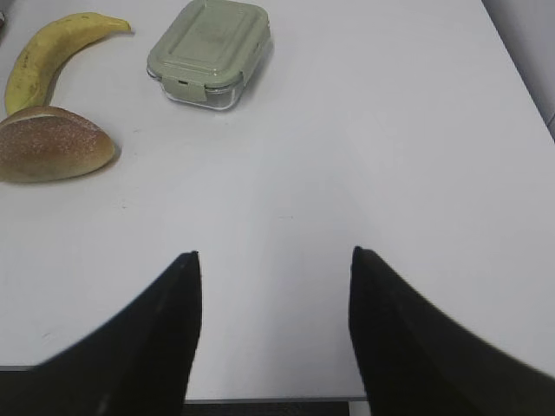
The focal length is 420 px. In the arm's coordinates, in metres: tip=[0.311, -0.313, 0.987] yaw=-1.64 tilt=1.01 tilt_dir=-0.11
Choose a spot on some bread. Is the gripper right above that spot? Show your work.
Bread: at (47, 154)
Spot straight below the gripper: (248, 397)
Error right in the image ≈ -0.180 m
Error up in the image ≈ 0.189 m
Image right, in the arm's axes = (cos(yaw), sin(yaw)) = (cos(-1.64), sin(-1.64)) = (-0.069, -0.998)
Image up, in the arm's axes = (-sin(yaw), cos(yaw)) = (0.998, -0.069)
Move = error right × image right + error up × image up = -0.180 × (-0.069, -0.998) + 0.189 × (0.998, -0.069) = (0.201, 0.167) m
Goal = tip + move = (0.311, -0.313) + (0.201, 0.167) = (0.512, -0.146) m
Distance to move = √(0.201² + 0.167²) = 0.261 m
Lined up (within 0.02 m)? 0.261 ≥ 0.02, so no
